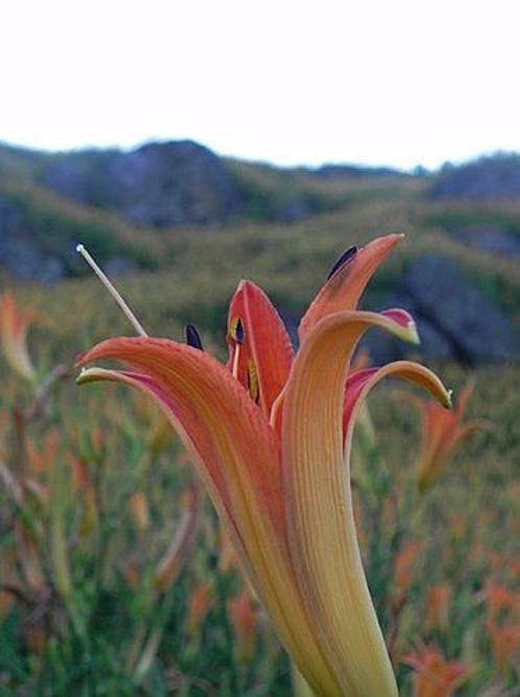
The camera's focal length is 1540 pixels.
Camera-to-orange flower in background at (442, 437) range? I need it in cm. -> The camera sees the orange flower in background at (442, 437) at a depth of 100.2 cm.
